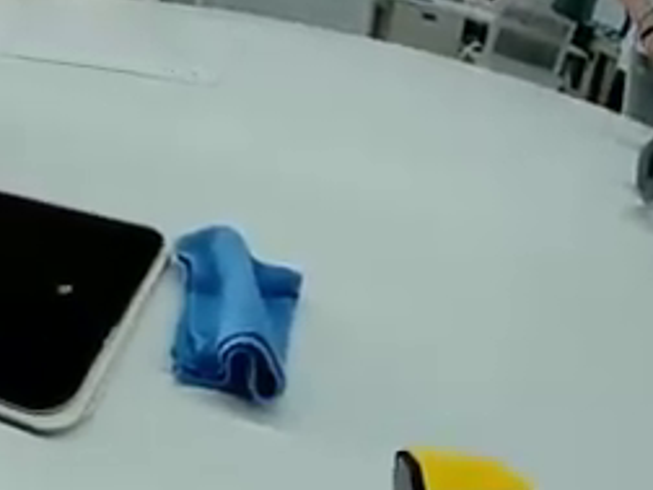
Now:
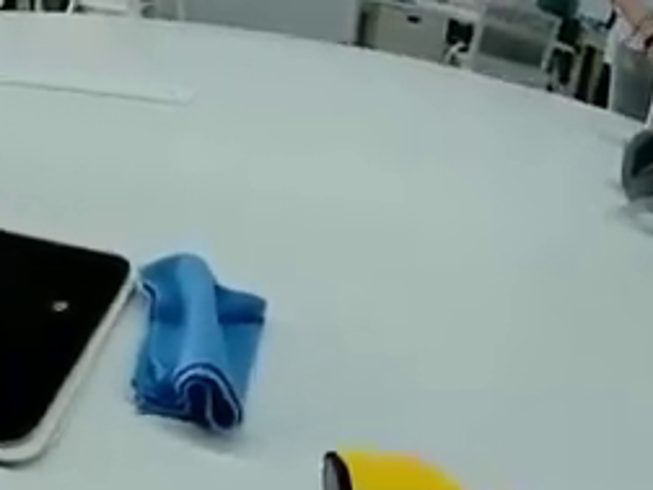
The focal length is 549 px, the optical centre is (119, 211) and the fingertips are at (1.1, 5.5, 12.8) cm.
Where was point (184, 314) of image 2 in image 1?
[222, 286]
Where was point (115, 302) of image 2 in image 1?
[150, 272]
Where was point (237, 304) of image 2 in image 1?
[273, 278]
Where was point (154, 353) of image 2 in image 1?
[193, 324]
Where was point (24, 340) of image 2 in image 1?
[54, 310]
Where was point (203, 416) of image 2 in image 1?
[245, 387]
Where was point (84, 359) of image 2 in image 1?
[120, 328]
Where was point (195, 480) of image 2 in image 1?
[235, 453]
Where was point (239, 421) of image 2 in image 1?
[281, 393]
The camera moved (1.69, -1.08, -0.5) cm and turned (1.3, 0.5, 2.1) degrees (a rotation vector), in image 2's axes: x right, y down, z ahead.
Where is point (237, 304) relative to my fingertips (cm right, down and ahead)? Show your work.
In image 1: (273, 278)
Lens distortion: small
Corrected for the turn = (273, 278) rotated by (-1.3, -0.5, -2.1) degrees = (271, 285)
Disparity in x = 271 - 237 = 34 px
Pixels from centre = 271 - 119 = 152 px
Depth = (focal length × move right - pixels from centre × move ahead) / disparity = (549 × 1.69 - 152 × (-0.5)) / 34 = (927.81 - (-76)) / 34 = 1003.81 / 34 = 29.5 cm
Right of the camera ≈ 6.5 cm
Down from the camera ≈ 5.1 cm
Offset = (right, down, depth) - fingertips = (6.5, 5.1, 29.5) - (1.1, 5.5, 12.8) = (5.4, -0.4, 16.7) cm
Between the fingers? no
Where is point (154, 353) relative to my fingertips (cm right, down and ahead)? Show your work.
In image 1: (193, 324)
Lens distortion: small
Corrected for the turn = (193, 324) rotated by (-1.3, -0.5, -2.1) degrees = (193, 334)
Disparity in x = 193 - 154 = 39 px
Pixels from centre = 193 - 119 = 74 px
Depth = (focal length × move right - pixels from centre × move ahead) / disparity = (549 × 1.69 - 74 × (-0.5)) / 39 = (927.81 - (-37)) / 39 = 964.81 / 39 = 24.7 cm
Right of the camera ≈ 1.6 cm
Down from the camera ≈ 6.6 cm
Offset = (right, down, depth) - fingertips = (1.6, 6.6, 24.7) - (1.1, 5.5, 12.8) = (0.5, 1.1, 11.9) cm
Between the fingers? no
